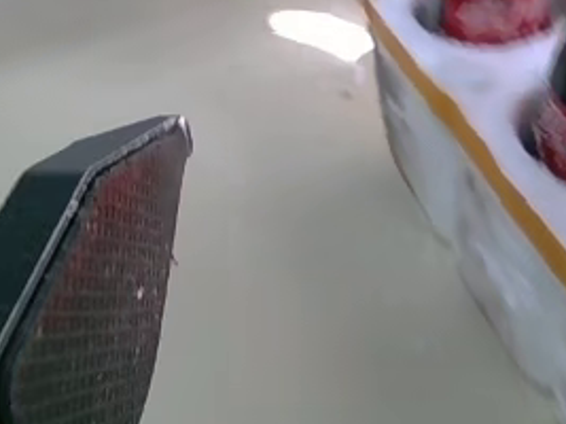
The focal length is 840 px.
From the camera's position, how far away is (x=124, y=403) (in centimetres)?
8.2

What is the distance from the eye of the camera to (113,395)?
0.079m

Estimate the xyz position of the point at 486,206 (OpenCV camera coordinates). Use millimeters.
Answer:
(73, -2, 296)

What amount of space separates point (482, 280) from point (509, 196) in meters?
0.068

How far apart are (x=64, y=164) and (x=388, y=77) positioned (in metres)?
0.288

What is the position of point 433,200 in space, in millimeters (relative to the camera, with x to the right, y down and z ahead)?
(66, -5, 362)

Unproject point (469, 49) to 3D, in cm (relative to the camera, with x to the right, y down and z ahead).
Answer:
(7.2, -6.2, 31.4)

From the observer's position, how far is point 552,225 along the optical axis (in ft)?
0.817

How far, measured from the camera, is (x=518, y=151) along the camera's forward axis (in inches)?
10.83

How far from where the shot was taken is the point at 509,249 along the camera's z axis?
290mm

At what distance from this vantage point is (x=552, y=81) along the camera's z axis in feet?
0.882

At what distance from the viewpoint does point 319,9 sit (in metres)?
0.552

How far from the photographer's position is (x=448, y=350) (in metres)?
0.349

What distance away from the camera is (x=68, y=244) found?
0.071m

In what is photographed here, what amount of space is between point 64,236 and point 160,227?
0.86 inches
